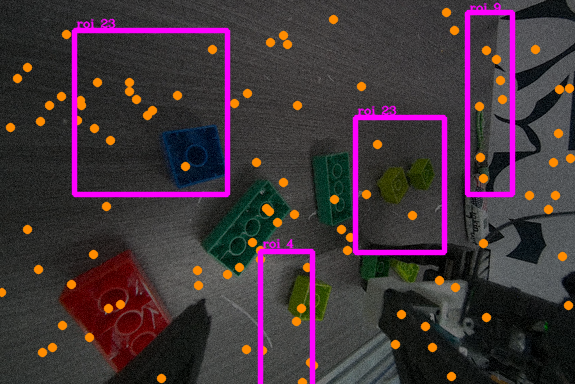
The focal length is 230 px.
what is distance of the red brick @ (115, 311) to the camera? Around 12.2 cm.
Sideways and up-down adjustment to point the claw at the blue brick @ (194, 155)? Slide 6.3 cm left and 4.2 cm up.
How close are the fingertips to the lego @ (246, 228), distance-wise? The lego @ (246, 228) is 8.7 cm away.
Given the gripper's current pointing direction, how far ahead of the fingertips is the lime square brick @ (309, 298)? Around 8.3 cm forward.
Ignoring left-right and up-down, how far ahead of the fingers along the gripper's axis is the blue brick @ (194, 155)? I'd say 7.4 cm.
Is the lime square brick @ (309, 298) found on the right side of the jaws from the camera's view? yep
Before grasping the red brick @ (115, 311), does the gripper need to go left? yep
